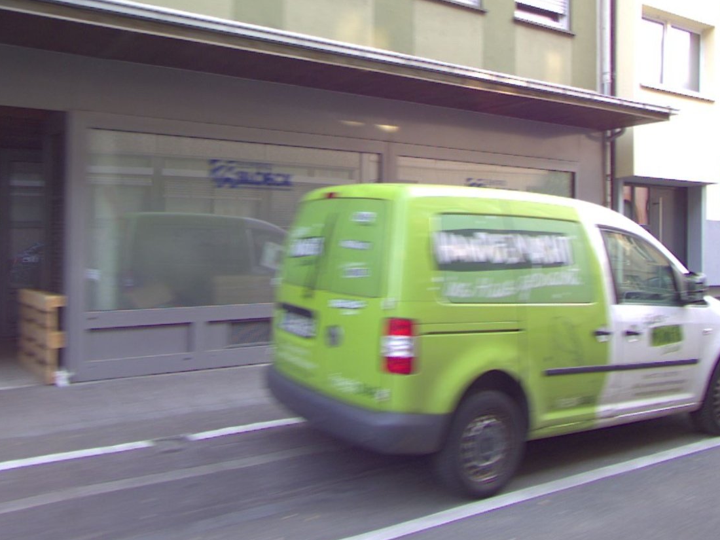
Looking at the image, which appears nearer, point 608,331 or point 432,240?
point 432,240

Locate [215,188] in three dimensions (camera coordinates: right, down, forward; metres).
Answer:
(-1.56, -0.84, 6.82)

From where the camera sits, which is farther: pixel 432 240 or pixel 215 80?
pixel 215 80

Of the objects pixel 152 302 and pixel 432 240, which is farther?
pixel 152 302

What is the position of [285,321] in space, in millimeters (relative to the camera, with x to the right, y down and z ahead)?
(-512, 335, 4374)

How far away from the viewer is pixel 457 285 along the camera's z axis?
3839mm

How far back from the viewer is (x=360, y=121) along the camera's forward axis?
7.79 m

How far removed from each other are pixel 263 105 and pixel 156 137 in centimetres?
123

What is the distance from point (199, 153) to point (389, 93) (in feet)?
8.52

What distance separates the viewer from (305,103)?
730cm

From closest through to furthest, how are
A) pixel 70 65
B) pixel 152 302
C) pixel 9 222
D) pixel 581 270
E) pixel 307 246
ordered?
pixel 307 246 < pixel 581 270 < pixel 70 65 < pixel 152 302 < pixel 9 222

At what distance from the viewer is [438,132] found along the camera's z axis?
27.8 ft

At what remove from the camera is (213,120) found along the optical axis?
22.0 ft

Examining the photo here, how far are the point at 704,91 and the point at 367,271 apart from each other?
10.4m

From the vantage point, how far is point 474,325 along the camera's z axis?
3.88 metres

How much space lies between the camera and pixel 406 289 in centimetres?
367

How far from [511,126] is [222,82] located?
443cm

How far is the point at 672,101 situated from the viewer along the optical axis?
1107 centimetres

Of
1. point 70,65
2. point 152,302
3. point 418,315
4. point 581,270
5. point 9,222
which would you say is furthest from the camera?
point 9,222

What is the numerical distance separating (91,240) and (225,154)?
1.61 meters

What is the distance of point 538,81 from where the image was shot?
965 centimetres

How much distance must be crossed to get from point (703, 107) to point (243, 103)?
874 centimetres

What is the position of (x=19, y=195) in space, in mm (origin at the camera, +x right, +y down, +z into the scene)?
(-4727, -984, 8550)
